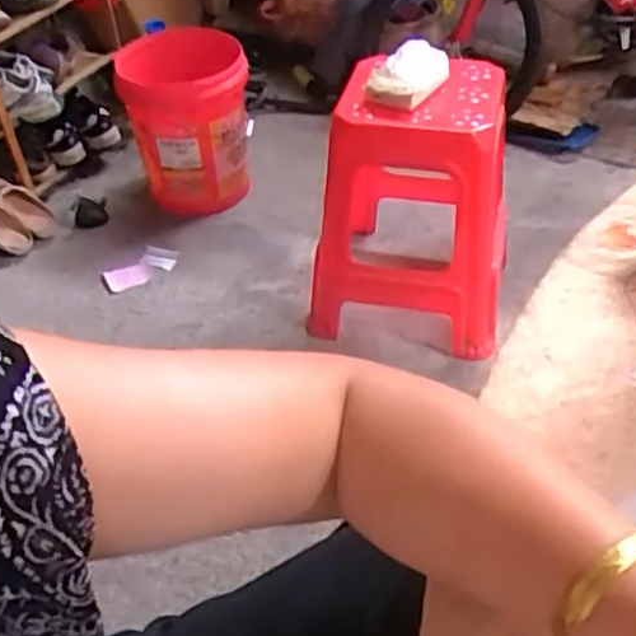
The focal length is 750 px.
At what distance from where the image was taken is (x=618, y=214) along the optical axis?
0.505 meters

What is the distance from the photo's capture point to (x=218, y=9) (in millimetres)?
2058

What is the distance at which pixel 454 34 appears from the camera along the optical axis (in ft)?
6.248

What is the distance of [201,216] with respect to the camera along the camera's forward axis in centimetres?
171.3

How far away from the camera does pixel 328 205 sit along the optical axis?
134.7cm

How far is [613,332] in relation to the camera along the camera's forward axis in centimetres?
43.3

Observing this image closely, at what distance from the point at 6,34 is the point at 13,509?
1499mm

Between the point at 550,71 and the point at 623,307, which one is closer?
the point at 623,307

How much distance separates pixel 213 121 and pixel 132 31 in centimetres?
39.1

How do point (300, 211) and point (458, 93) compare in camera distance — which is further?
point (300, 211)

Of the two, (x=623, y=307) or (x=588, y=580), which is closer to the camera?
(x=588, y=580)

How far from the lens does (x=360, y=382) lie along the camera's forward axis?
1.174ft

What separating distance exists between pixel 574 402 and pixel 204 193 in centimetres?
131.8

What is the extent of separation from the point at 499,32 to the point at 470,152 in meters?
0.885

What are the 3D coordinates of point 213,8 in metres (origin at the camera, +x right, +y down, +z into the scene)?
(-0.287, -0.846, 2.055)

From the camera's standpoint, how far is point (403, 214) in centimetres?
166.5

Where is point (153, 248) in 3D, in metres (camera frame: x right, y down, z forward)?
(-0.366, -0.154, 1.666)

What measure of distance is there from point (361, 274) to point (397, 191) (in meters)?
0.334

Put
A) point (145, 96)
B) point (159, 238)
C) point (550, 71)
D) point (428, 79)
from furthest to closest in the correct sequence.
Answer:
point (550, 71) → point (159, 238) → point (145, 96) → point (428, 79)

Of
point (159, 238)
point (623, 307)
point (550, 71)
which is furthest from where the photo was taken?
point (550, 71)

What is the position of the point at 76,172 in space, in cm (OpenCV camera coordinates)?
(-59.9, -36.2, 186.0)

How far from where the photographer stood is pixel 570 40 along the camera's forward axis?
6.773 ft

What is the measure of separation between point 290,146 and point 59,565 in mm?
1722
